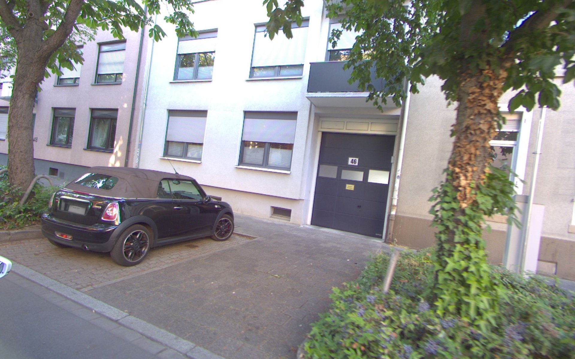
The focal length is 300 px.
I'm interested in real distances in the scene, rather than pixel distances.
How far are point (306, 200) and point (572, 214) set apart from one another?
21.3 feet

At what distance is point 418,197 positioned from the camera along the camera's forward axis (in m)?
8.01

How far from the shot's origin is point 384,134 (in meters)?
8.89

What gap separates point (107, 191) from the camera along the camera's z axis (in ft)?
14.5

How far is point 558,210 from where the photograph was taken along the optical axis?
6731mm

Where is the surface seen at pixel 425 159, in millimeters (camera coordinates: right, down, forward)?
(3682, -731, 7970)

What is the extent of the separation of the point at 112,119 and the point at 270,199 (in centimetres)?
914

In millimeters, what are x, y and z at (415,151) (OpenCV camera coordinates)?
(3452, -946, 8059)

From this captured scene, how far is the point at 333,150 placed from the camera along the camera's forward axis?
9.66 metres

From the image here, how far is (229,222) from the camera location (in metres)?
6.86

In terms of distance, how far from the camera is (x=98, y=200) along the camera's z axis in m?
4.30

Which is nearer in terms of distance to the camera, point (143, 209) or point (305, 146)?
point (143, 209)

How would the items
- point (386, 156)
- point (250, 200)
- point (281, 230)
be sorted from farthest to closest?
1. point (250, 200)
2. point (386, 156)
3. point (281, 230)

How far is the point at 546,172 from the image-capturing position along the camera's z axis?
22.0 feet

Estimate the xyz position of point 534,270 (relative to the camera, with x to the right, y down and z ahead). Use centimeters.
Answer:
(395, 128, 477)

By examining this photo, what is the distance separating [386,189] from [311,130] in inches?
115

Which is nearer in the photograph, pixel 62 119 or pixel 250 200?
pixel 250 200

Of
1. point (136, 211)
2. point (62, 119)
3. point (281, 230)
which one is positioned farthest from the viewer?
point (62, 119)

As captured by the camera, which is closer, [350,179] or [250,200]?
[350,179]

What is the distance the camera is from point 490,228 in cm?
241

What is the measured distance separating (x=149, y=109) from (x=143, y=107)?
260 millimetres

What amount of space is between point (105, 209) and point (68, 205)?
68cm

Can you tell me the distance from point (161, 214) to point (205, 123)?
6996mm
